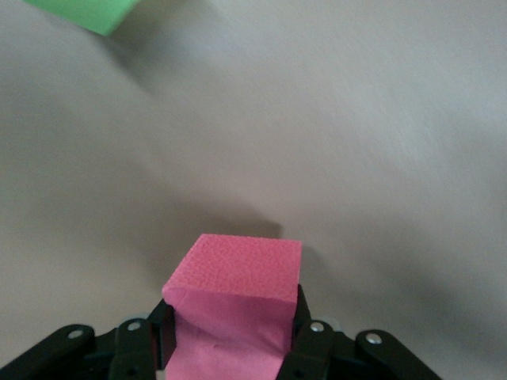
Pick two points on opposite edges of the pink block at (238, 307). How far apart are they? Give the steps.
Real size ≈ 5.2 cm
Edge pixels: (174, 307), (295, 307)
Apparent size = 295 - 174 = 121 px
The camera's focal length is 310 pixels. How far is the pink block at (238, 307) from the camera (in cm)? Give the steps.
Depth = focal length × real size / apparent size = 310 × 5.2 / 121 = 13.3 cm
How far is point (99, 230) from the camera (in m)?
0.204
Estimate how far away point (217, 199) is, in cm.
19.4
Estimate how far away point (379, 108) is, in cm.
17.3
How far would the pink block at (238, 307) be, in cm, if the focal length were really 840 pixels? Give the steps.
Depth = focal length × real size / apparent size = 840 × 5.2 / 121 = 36.1 cm
